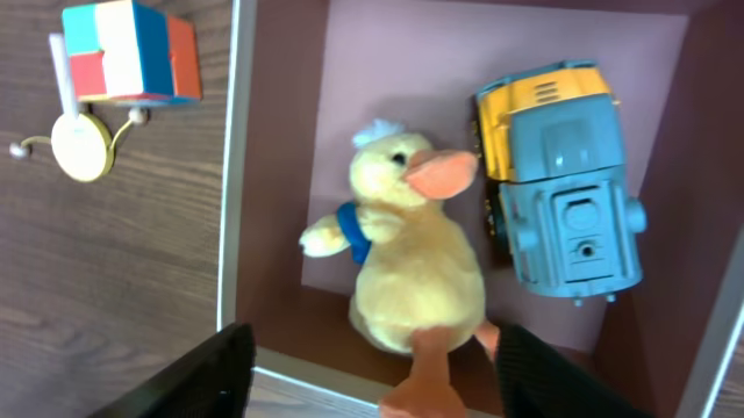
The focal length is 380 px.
Should a planner that only sees the left half of the picture be able to grasp the toy truck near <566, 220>?
Answer:
no
Would a line sliding down from the top of the photo reach the colourful puzzle cube near <130, 42> before the toy truck?
Answer:
yes
Would packing the colourful puzzle cube near <130, 42> away shrink the tally of items right of the gripper in the camera's view?
Answer:
no
With the camera looking straight north, which compass direction, east or west, leads from the toy truck toward the colourful puzzle cube near <130, 42>?
Answer:
west
If the items were numbered upward starting from the bottom of the picture, which of the colourful puzzle cube near <130, 42> or the toy truck gets the smaller number?
Answer:
the toy truck
